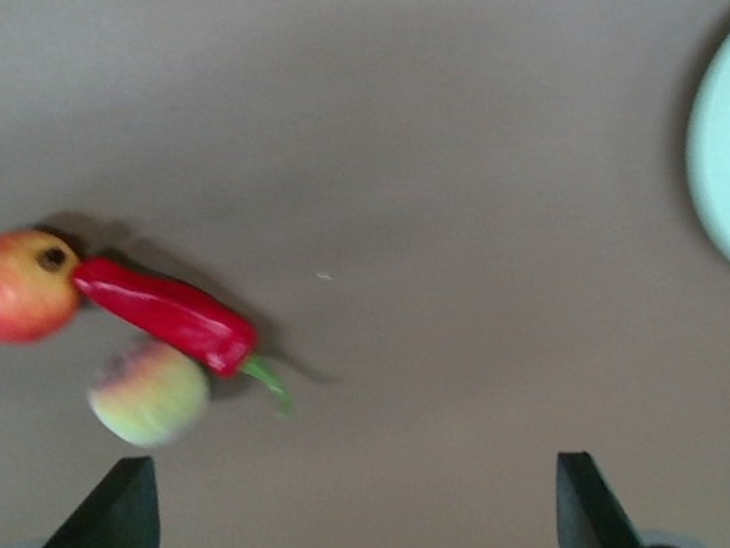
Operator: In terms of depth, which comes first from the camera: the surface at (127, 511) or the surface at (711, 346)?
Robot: Going with the surface at (127, 511).
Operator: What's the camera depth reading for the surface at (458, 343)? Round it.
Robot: About 20 inches.
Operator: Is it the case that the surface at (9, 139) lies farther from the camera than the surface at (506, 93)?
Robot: Yes.
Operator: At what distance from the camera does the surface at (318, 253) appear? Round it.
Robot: It's 19 inches away.
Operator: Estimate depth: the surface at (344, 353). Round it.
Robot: 20 inches, roughly.
